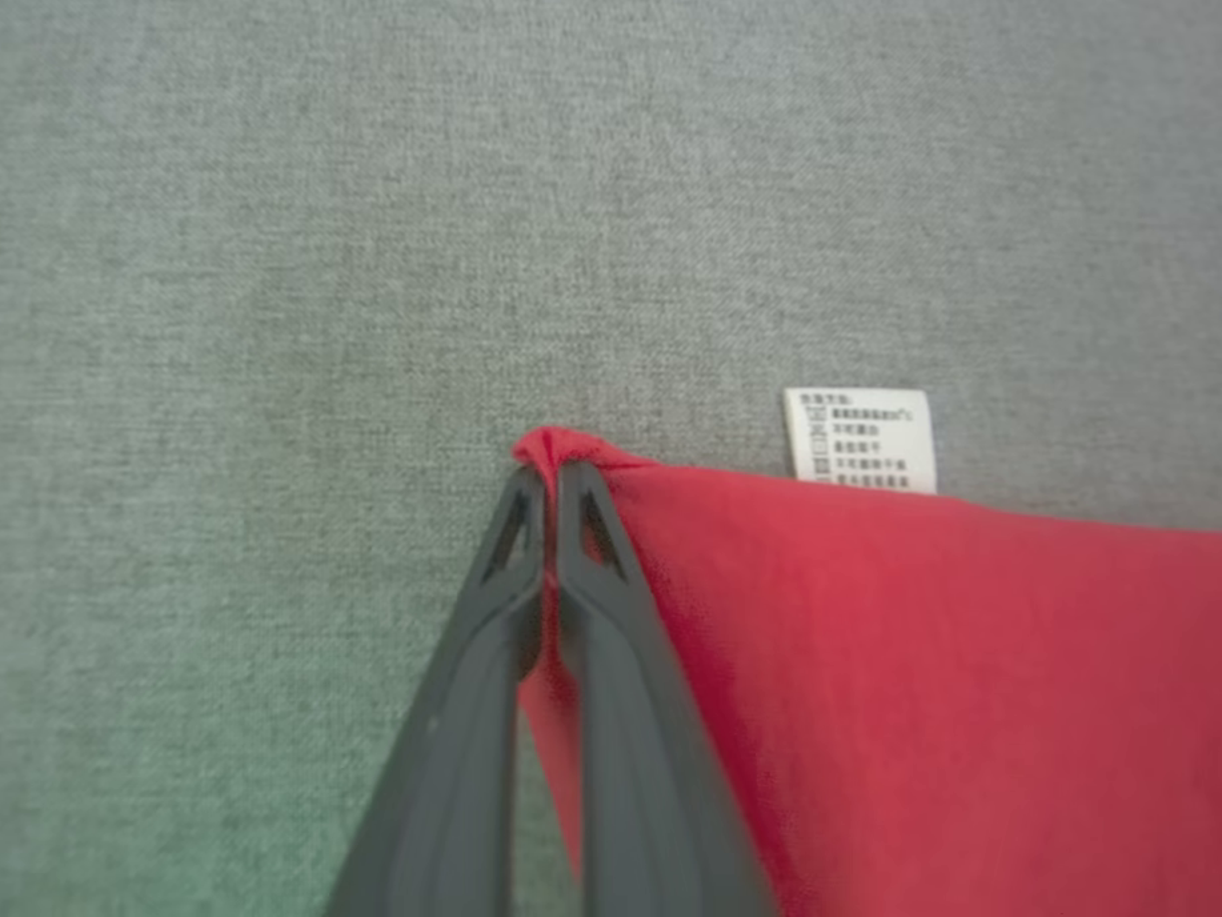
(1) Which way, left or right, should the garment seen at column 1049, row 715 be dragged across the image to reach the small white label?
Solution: left
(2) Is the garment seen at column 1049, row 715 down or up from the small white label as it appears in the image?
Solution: down
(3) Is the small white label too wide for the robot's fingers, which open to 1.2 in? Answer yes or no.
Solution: no
